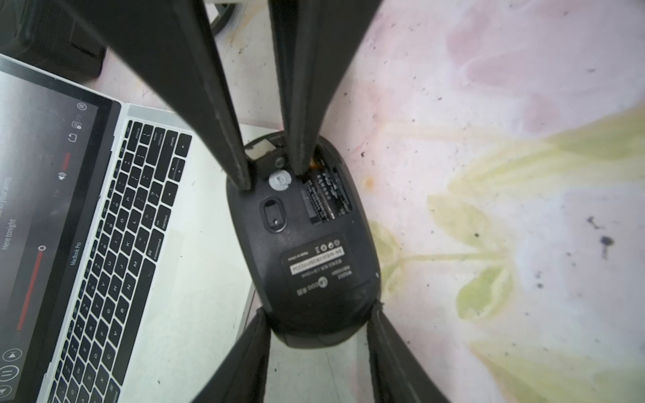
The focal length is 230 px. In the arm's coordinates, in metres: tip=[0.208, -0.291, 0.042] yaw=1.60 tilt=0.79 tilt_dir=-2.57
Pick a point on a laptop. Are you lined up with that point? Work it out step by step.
Laptop: at (126, 279)
Where the gripper would land if lowered straight down: (318, 324)
Gap right in the picture ≈ -0.189 m
Gap up in the picture ≈ 0.004 m
Picture right, in the arm's axes = (cos(yaw), sin(yaw)) = (cos(1.60), sin(1.60)) = (-0.029, 1.000)
Picture up, in the arm's axes = (-sin(yaw), cos(yaw)) = (-1.000, -0.029)
Move = gap right × picture right + gap up × picture up = -0.189 × (-0.029, 1.000) + 0.004 × (-1.000, -0.029) = (0.001, -0.189) m
Goal = tip + move = (0.208, -0.291) + (0.001, -0.189) = (0.209, -0.480) m
Length of the move = √(0.001² + (-0.189)²) = 0.189 m
Lined up (within 0.02 m)? 0.189 ≥ 0.02, so no
